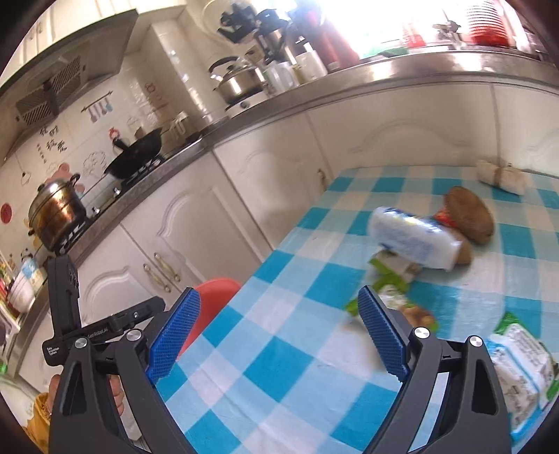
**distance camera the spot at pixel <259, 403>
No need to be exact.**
Close to 0.15 m.

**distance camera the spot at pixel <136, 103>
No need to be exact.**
Close to 0.86 m.

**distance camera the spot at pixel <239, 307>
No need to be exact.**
Close to 0.27 m.

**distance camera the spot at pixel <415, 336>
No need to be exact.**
Close to 0.06 m.

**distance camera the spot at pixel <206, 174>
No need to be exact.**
Close to 0.72 m.

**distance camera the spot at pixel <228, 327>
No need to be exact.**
Close to 0.25 m.

